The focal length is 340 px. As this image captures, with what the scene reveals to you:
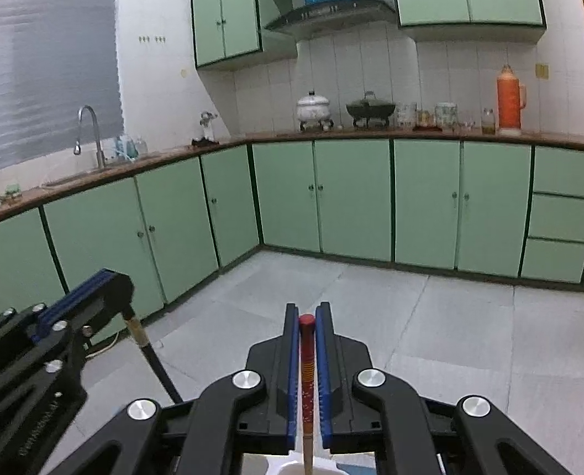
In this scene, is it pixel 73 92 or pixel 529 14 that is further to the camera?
pixel 73 92

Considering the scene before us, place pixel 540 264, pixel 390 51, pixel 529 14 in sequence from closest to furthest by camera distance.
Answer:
pixel 529 14 < pixel 540 264 < pixel 390 51

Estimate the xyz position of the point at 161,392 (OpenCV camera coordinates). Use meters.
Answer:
(-0.520, 0.612, 1.172)

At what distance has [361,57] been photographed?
6.839ft

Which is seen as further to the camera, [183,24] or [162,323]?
[183,24]

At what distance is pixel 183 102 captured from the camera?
7.524ft

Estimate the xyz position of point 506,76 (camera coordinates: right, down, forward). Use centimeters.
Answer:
(105.2, -79.1, 128.8)

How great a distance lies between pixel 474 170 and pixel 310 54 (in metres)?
1.521

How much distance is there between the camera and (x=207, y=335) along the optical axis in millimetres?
1526

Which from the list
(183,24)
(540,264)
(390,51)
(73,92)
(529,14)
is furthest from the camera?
(183,24)

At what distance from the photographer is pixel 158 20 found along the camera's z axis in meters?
1.941

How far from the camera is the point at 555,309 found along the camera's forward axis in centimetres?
128.0

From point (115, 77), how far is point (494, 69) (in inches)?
94.54

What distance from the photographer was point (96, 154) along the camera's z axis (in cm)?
176.2

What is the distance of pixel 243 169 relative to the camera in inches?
85.81

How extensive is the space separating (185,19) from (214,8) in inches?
10.78

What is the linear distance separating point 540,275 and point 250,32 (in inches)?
90.97

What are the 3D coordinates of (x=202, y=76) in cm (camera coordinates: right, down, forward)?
(-71.9, -126.1, 240.4)

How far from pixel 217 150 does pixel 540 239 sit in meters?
1.872

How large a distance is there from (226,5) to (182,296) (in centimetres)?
198.7

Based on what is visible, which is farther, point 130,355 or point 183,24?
point 183,24

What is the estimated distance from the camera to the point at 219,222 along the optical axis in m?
2.030

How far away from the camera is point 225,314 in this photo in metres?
1.686
